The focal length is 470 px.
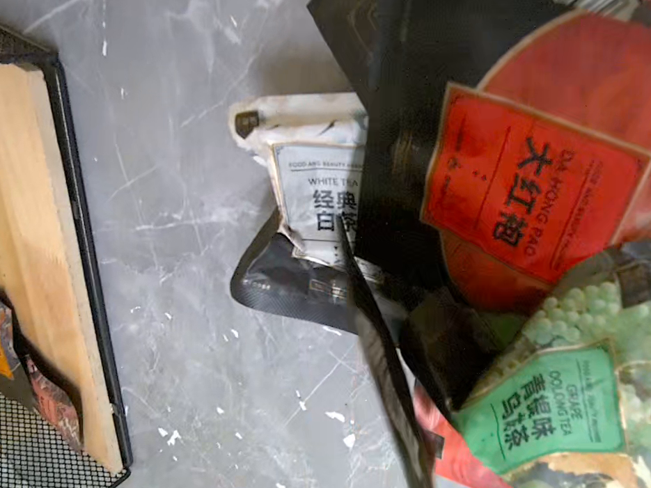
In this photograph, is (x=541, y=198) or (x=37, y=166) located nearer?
(x=541, y=198)

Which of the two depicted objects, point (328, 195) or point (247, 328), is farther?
point (247, 328)

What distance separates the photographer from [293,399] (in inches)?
9.54

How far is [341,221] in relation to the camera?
6.20 inches

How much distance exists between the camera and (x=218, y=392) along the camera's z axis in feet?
0.928

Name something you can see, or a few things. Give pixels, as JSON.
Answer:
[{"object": "black sachet", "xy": [399, 406]}]

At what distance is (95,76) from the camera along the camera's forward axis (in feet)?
0.799

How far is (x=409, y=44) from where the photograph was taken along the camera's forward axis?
0.389ft

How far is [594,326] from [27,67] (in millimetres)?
264

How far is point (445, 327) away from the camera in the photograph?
0.443 feet

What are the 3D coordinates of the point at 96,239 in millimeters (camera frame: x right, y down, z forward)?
(-126, -1, 300)

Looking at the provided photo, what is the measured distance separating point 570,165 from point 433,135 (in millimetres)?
36

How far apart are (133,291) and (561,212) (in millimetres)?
254

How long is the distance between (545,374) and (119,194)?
230 millimetres

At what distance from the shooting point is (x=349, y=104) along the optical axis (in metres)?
0.145

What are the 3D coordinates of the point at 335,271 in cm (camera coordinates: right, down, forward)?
(0.6, 1.0, 17.7)

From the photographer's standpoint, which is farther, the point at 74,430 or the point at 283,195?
the point at 74,430

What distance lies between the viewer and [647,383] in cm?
9.4
